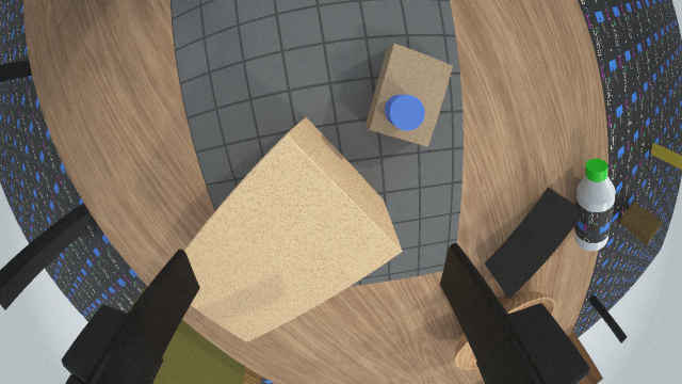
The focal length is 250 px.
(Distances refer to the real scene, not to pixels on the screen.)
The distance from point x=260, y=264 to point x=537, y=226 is 27 centimeters.
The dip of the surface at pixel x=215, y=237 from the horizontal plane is 0°.
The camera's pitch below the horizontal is 66°.
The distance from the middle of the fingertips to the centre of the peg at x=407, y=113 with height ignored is 7 centimeters.
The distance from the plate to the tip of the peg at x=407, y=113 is 2 centimeters.
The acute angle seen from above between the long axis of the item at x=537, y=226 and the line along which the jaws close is 55°.
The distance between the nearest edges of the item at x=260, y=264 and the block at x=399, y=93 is 3 centimeters.
